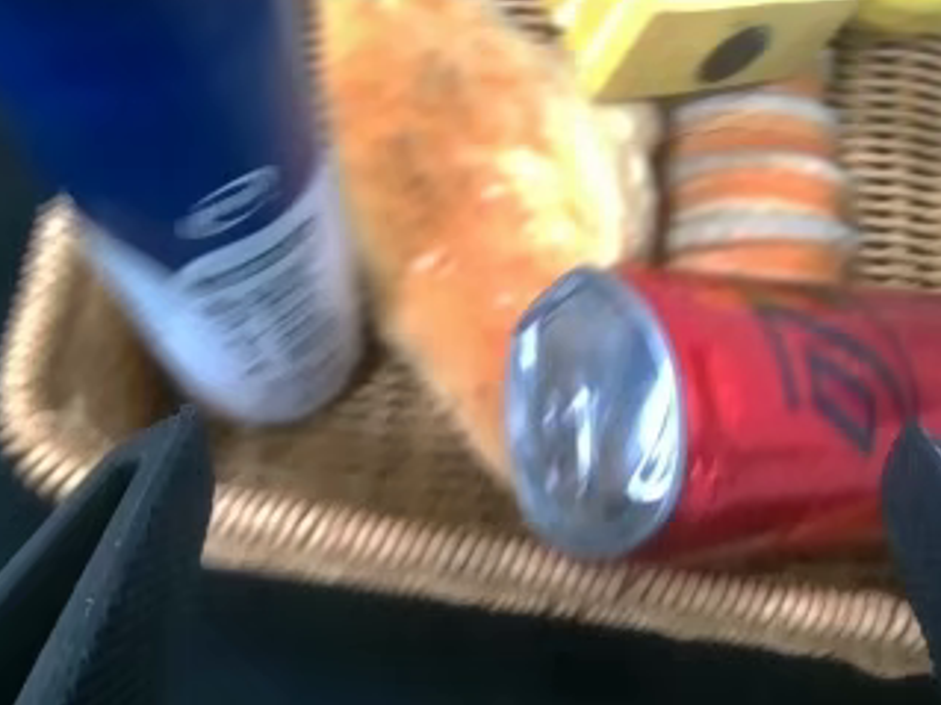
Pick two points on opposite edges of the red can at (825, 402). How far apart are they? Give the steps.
Real size ≈ 4.8 cm
Edge pixels: (825, 302), (825, 547)
Size in pixels = 547 - 302 = 245 px
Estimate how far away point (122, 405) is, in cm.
23.2
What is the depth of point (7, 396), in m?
0.196
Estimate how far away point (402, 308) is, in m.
0.237
